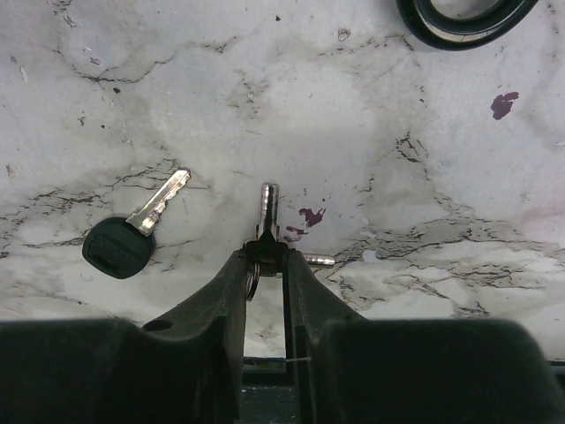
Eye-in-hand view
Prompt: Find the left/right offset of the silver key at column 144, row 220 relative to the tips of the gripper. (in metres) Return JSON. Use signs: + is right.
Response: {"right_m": -0.052}

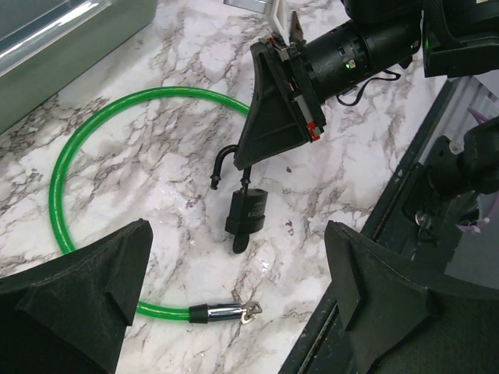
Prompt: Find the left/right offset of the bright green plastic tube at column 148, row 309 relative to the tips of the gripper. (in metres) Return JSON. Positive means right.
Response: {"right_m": -0.101}

